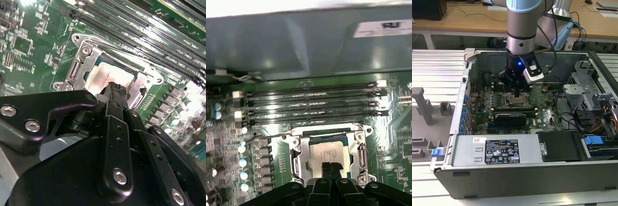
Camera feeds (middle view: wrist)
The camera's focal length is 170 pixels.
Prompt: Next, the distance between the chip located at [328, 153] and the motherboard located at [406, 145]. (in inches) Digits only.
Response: 3.6

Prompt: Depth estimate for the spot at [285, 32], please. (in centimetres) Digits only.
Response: 8.2

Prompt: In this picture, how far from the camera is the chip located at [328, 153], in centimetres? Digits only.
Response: 17.9

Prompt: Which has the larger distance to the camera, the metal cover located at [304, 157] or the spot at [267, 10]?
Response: metal cover located at [304, 157]

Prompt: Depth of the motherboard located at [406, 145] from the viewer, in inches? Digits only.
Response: 7.2

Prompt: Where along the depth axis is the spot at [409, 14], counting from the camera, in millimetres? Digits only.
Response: 66

